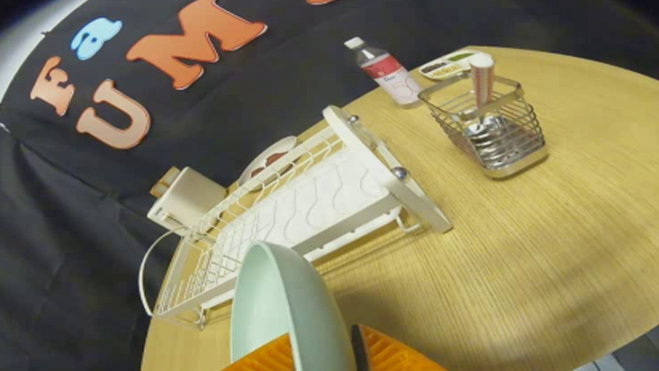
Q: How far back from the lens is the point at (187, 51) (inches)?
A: approx. 25.0 inches
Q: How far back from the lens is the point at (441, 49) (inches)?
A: approx. 26.2 inches
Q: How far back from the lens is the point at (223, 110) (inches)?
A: approx. 29.8 inches
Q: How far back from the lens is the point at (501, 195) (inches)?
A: approx. 9.2 inches
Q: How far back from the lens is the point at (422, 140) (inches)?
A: approx. 14.4 inches
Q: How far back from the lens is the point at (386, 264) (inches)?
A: approx. 10.7 inches
